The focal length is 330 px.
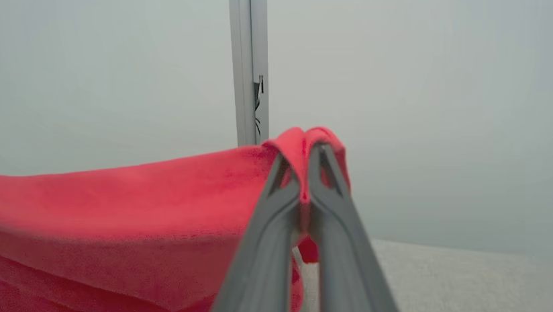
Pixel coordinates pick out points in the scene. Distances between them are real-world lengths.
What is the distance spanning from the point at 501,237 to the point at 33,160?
3.430ft

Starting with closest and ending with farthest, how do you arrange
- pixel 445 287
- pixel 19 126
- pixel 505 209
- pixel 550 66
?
pixel 445 287 → pixel 550 66 → pixel 505 209 → pixel 19 126

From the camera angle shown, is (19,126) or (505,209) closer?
(505,209)

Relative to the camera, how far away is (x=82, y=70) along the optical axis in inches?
27.32

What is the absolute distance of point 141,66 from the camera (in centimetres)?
65.4

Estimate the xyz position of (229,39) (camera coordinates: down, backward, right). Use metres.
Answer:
(-0.212, -0.588, -0.084)

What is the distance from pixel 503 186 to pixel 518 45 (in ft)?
0.82

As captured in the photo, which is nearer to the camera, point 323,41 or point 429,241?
point 323,41

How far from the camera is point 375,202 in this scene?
642 mm

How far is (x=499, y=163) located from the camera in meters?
0.55

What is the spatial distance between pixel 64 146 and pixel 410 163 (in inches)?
29.62

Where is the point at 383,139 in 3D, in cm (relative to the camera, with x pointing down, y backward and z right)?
(-3.1, -58.6, 19.6)

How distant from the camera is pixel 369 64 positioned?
54.1 centimetres

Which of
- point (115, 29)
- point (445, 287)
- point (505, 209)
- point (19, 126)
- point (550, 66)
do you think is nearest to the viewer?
point (445, 287)

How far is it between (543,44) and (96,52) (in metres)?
0.80

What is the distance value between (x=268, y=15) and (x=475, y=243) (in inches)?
22.93

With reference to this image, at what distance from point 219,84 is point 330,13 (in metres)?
0.24

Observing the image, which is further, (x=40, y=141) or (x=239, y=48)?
(x=40, y=141)

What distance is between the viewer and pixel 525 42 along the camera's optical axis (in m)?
0.46

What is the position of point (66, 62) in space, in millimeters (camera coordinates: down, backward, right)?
(-194, -695, -430)

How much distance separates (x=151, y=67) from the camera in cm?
65.0

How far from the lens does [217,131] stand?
669 millimetres

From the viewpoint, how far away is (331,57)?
1.817 feet
